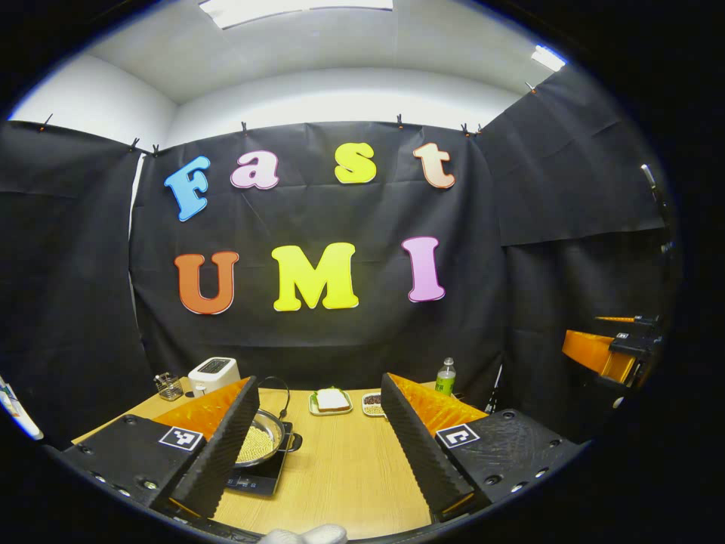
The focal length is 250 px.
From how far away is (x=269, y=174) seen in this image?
3.148ft

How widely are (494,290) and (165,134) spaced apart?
2.132 metres

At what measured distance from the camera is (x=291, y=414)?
2.064 feet

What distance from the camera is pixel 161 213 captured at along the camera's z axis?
828 mm

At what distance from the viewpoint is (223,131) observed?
96.7 cm

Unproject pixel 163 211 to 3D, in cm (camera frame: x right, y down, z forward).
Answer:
(-94.0, -34.8, 83.5)

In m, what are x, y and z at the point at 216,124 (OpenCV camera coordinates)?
(-0.808, -1.012, 0.969)

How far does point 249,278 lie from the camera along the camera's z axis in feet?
2.969

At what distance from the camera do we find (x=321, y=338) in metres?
0.919

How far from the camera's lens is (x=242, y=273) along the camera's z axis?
0.901 metres

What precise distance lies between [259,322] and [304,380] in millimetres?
333

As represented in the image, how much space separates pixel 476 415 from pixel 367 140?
126.9 centimetres

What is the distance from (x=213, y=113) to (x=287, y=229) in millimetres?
1108

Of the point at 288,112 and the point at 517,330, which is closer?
the point at 517,330

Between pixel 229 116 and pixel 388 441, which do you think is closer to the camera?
pixel 388 441

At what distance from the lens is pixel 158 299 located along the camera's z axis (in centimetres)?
78.0

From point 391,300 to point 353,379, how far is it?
0.409 metres

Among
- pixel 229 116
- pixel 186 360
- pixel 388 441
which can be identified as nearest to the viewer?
pixel 388 441

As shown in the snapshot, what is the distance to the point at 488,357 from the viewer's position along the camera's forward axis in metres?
0.942

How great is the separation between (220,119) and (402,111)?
1094 millimetres

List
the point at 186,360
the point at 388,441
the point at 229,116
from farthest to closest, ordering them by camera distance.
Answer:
the point at 229,116
the point at 186,360
the point at 388,441

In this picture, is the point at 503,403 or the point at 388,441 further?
the point at 503,403

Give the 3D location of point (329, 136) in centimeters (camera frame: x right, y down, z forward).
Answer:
(-13.5, -76.7, 102.0)
